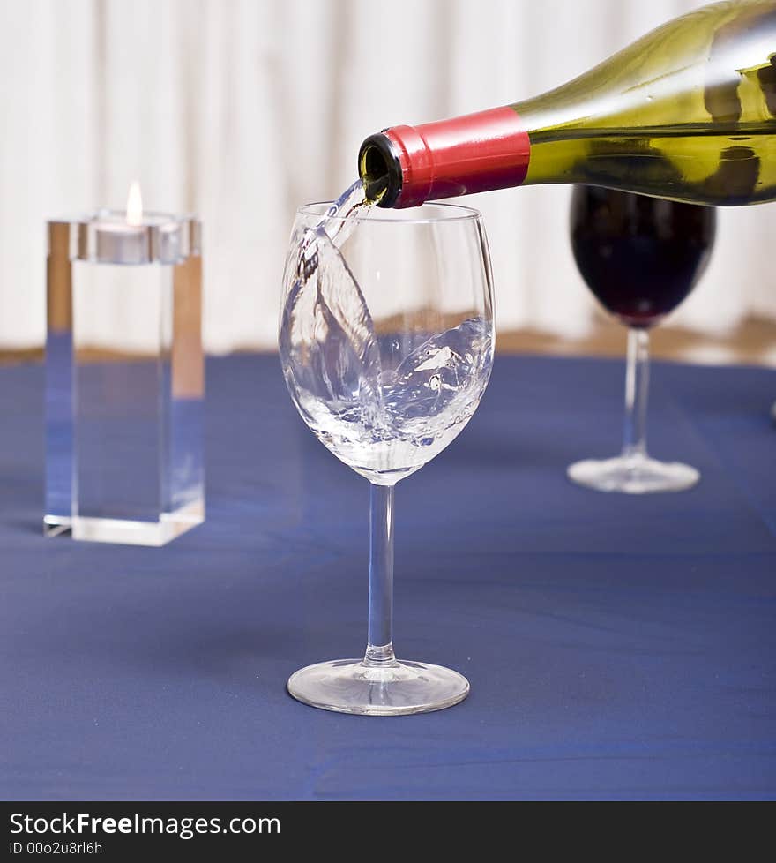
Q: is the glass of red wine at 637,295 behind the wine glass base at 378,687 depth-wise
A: yes
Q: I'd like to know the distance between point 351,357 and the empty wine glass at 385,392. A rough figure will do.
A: around 2 cm
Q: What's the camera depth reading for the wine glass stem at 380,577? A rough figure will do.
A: around 82 cm
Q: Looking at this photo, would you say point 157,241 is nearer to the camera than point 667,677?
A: no
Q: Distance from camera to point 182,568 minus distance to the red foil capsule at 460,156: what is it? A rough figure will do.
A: around 19 cm
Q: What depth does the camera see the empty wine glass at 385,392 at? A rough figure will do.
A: around 78 cm
